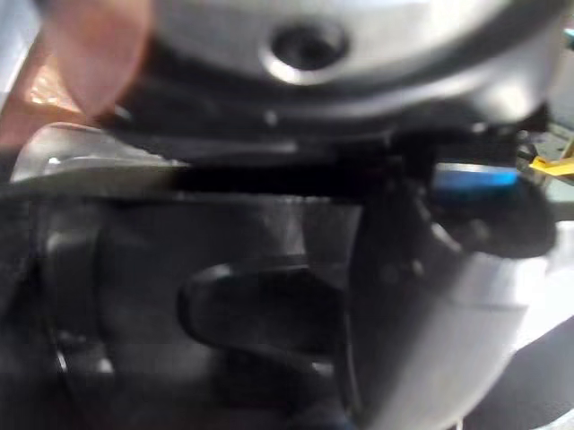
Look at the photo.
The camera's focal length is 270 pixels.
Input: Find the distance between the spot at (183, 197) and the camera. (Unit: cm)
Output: Approximately 6.9 centimeters
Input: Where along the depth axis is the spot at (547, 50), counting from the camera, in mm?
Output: Approximately 37 millimeters
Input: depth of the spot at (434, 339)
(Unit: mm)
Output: Approximately 44 millimeters
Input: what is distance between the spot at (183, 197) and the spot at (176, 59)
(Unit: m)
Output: Approximately 0.036 meters
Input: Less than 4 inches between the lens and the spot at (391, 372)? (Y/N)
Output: Y
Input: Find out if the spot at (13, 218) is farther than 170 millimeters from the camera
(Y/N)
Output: N
